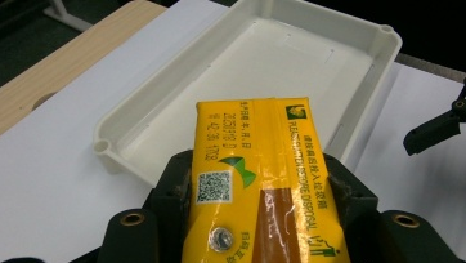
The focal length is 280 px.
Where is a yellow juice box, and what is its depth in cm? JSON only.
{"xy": [265, 250], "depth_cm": 6.8}
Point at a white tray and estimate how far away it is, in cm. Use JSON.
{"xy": [282, 48], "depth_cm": 37.3}
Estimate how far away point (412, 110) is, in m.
0.32
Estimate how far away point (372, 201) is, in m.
0.07
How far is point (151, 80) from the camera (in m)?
0.29
